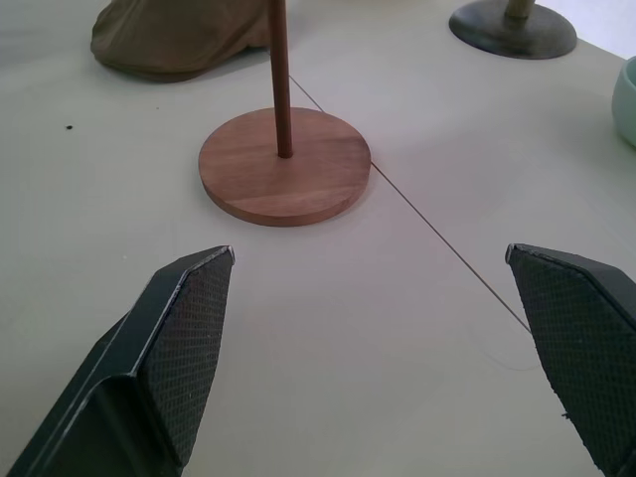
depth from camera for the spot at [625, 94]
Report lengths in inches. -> Approximately 13.6 in.
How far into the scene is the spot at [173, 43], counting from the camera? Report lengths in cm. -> Approximately 39.4 cm.
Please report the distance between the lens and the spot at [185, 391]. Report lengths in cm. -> Approximately 7.0 cm.
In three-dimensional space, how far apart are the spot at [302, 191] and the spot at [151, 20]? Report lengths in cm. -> Approximately 25.7 cm.
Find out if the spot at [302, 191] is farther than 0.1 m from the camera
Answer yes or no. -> Yes.
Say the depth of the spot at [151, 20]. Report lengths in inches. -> Approximately 15.4 in.
